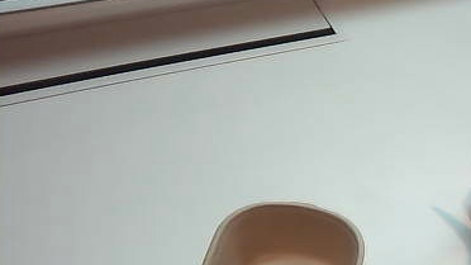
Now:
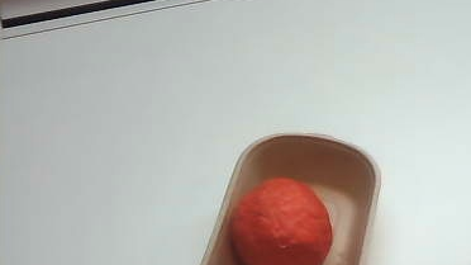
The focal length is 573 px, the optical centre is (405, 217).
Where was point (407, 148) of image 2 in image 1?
[389, 215]
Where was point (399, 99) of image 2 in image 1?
[381, 165]
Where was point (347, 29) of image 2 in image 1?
[328, 97]
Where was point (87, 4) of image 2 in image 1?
[65, 74]
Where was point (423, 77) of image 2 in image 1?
[405, 143]
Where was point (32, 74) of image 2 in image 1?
[3, 144]
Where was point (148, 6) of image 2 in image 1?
[127, 76]
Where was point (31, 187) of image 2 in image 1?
out of view
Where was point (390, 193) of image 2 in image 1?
[373, 261]
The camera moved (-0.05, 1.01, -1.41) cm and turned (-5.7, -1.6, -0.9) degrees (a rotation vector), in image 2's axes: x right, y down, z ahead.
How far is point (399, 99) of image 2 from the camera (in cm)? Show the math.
In image 1: (381, 165)
Lens distortion: small
Corrected for the turn = (381, 165) rotated by (5.7, 1.6, 0.9) degrees = (398, 107)
Parallax in y = 107 - 99 = 8 px, too small to triangulate
Depth by eye ≈ 58.1 cm
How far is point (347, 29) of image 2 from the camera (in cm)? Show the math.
In image 1: (328, 97)
Lens distortion: small
Corrected for the turn = (328, 97) rotated by (5.7, 1.6, 0.9) degrees = (345, 35)
Parallax in y = 35 - 29 = 6 px, too small to triangulate
Depth by eye ≈ 62.9 cm
